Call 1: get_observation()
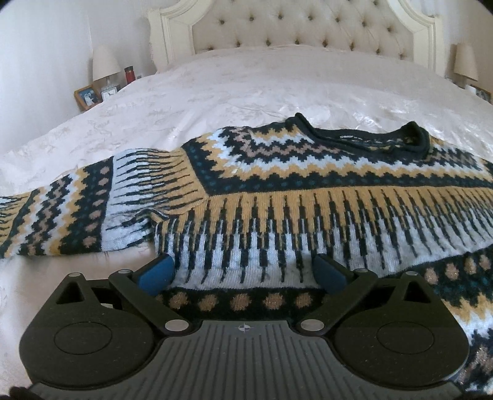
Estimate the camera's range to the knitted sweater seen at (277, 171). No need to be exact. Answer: 19 cm
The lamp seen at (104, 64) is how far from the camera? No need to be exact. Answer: 102 cm
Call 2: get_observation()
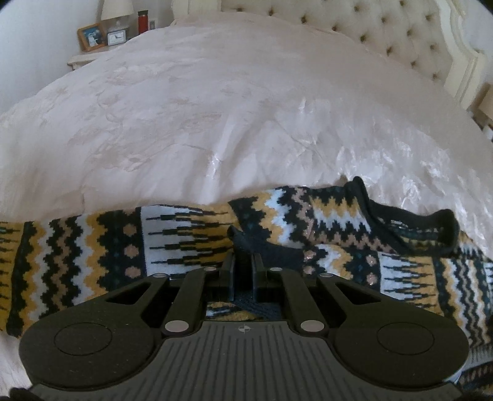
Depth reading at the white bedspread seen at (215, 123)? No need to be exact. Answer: 29 cm
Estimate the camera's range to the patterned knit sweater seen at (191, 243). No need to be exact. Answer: 17 cm
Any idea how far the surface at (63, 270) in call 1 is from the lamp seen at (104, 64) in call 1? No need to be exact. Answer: 147 cm
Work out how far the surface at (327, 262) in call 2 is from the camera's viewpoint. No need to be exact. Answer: 18 cm
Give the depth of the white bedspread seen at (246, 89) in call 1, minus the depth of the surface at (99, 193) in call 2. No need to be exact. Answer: 28 cm
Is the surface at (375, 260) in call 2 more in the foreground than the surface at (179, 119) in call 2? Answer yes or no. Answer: yes
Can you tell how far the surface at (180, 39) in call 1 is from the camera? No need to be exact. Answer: 100 cm
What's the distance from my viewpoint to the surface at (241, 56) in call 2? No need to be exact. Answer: 50 cm
